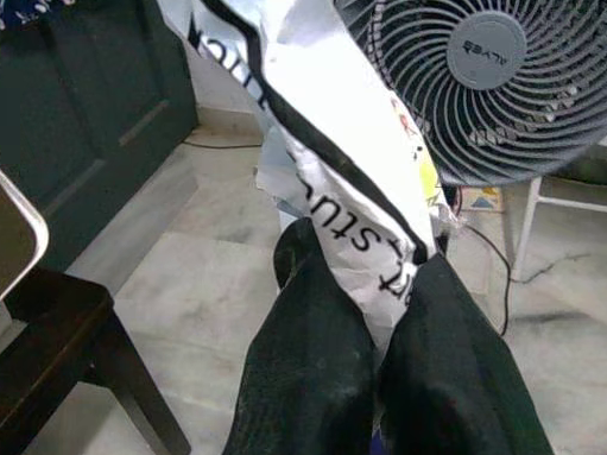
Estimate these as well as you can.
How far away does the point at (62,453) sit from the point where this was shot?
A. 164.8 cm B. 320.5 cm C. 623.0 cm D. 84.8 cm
D. 84.8 cm
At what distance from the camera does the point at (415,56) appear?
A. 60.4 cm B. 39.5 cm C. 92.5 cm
B. 39.5 cm
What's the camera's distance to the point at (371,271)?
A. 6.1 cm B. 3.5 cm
A. 6.1 cm
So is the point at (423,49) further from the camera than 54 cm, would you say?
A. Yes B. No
B. No
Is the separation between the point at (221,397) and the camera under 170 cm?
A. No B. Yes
B. Yes
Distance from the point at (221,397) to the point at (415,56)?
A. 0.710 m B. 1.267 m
A. 0.710 m
